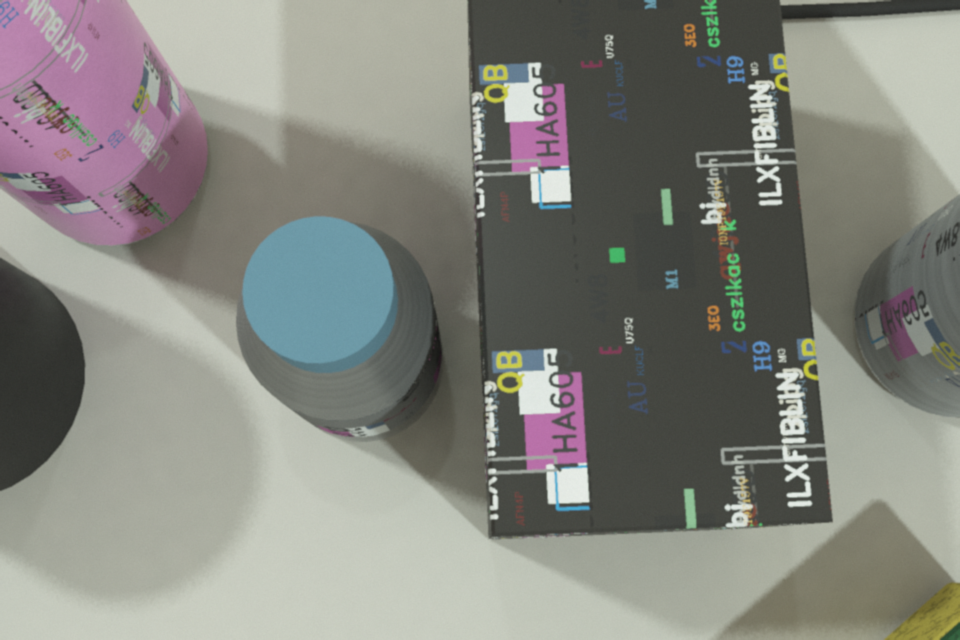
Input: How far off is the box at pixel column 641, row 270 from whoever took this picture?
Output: Roughly 23.7 cm.
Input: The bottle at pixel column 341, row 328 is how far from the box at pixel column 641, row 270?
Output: Roughly 6.4 cm.
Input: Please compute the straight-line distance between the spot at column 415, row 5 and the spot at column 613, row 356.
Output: Roughly 15.1 cm.
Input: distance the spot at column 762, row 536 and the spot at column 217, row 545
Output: Roughly 14.7 cm.
